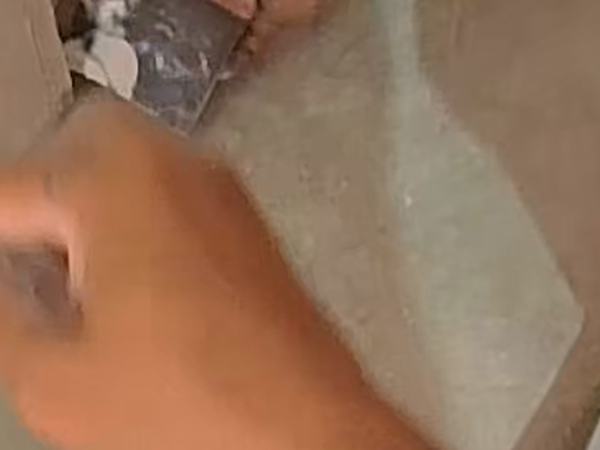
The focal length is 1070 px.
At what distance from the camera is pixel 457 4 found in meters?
0.837

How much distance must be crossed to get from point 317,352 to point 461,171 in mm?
536

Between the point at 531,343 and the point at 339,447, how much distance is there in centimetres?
47.9

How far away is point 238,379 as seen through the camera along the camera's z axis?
0.233m

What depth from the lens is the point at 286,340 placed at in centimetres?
24.1

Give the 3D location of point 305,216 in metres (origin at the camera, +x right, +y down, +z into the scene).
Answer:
(0.002, -0.005, 0.740)

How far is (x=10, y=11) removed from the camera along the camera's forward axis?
2.064 ft

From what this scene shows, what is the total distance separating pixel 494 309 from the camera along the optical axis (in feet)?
2.316

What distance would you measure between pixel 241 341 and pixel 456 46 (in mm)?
615

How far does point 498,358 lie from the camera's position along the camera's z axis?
2.252ft

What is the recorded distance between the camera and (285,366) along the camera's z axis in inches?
9.35

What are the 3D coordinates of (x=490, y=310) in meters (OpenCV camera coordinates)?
(0.118, 0.055, 0.704)

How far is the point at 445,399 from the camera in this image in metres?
0.671

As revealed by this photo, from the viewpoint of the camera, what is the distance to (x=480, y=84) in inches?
31.67

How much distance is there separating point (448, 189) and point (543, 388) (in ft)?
0.503

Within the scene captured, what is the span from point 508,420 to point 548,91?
0.854 feet

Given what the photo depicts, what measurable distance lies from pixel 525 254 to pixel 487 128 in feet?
0.344

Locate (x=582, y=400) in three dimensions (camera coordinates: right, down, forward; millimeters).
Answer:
(164, 104, 666)
